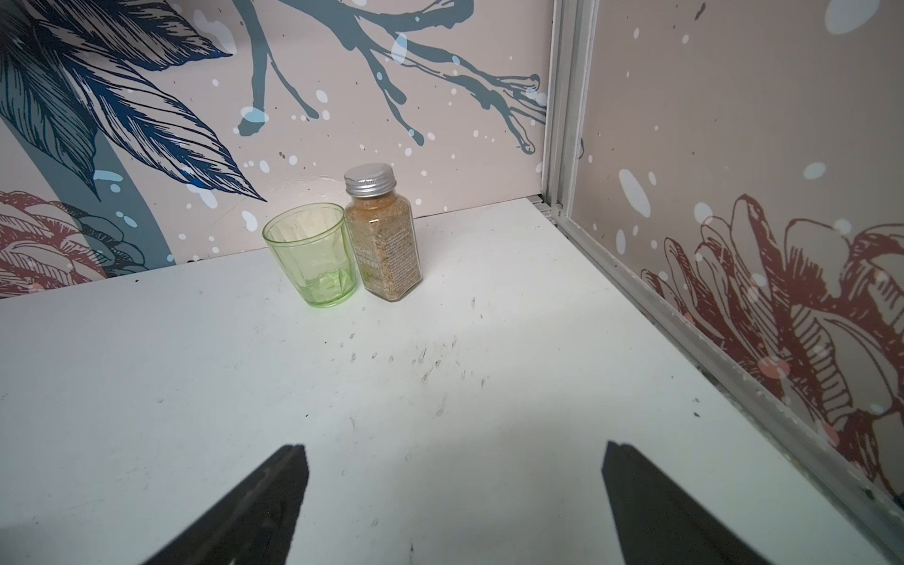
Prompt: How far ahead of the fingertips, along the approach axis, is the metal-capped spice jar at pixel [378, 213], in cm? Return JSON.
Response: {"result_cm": 20.3}

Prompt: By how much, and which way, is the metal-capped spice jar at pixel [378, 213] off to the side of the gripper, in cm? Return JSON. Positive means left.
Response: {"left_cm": 6.7}

